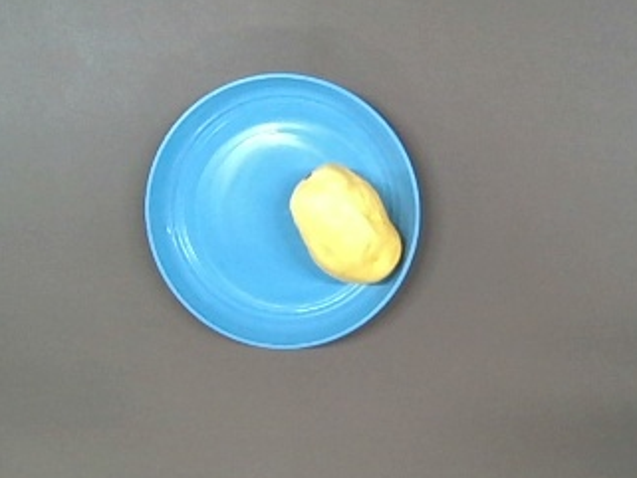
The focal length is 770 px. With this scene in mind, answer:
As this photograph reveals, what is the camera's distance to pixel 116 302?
0.602 meters

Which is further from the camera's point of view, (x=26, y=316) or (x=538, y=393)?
(x=26, y=316)

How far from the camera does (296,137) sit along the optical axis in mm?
561

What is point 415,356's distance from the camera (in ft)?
1.893

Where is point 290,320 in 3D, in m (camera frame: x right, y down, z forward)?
(-0.020, 0.060, 0.572)

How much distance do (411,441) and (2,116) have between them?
1.312ft

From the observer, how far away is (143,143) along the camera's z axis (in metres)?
0.585

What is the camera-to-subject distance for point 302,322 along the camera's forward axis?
57.1 centimetres

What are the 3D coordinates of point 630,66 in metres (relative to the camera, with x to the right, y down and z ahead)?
(0.222, -0.123, 0.535)

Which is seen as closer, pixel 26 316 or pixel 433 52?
pixel 433 52

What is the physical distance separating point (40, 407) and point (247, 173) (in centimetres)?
25.3

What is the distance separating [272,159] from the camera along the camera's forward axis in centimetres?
56.6

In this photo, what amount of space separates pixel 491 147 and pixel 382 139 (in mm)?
81

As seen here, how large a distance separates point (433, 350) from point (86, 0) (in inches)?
14.50

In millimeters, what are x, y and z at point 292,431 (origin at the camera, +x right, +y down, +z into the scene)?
(-19, 149, 596)

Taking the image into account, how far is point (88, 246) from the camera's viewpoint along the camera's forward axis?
23.61 inches

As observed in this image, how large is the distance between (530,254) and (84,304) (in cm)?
34.3

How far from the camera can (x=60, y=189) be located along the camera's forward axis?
597 mm

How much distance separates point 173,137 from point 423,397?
268mm

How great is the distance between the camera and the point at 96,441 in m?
0.617
